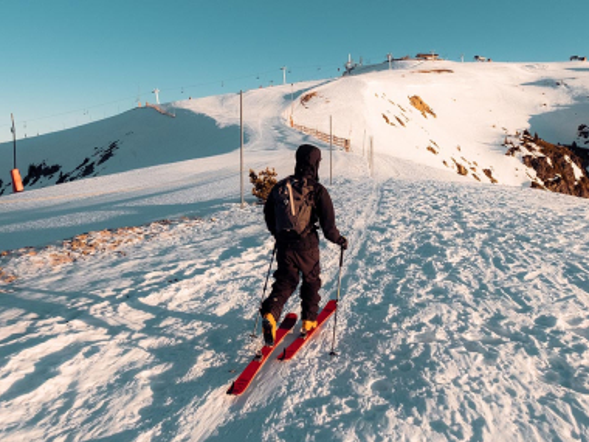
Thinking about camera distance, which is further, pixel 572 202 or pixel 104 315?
pixel 572 202

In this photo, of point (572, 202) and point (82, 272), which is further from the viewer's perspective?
point (572, 202)

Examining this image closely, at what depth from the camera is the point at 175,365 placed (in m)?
4.55

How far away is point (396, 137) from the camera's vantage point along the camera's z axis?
41.7 m

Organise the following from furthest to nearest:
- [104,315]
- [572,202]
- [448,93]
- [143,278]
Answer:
[448,93], [572,202], [143,278], [104,315]

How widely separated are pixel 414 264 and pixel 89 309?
220 inches

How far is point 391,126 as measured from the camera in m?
44.3

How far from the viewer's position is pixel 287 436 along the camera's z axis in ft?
11.4

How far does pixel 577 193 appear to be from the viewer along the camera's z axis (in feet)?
163

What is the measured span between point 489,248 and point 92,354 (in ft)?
24.3

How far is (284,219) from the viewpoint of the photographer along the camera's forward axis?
4554mm

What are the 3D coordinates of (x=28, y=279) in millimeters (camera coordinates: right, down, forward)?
(-4689, 1030, 6936)

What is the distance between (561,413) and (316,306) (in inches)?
98.5

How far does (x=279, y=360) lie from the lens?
15.4ft

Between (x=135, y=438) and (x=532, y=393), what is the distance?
3623 millimetres

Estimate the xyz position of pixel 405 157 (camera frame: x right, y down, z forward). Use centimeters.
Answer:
(925, -542, 3486)

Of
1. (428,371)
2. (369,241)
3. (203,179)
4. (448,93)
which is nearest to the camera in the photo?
(428,371)

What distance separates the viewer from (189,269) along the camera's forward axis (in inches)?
292

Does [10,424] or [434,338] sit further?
[434,338]

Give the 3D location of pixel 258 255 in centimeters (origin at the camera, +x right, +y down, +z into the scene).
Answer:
(-78, 70, 833)

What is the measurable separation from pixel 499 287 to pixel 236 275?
14.1ft

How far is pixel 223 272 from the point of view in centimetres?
738

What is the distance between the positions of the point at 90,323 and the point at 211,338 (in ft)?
5.40
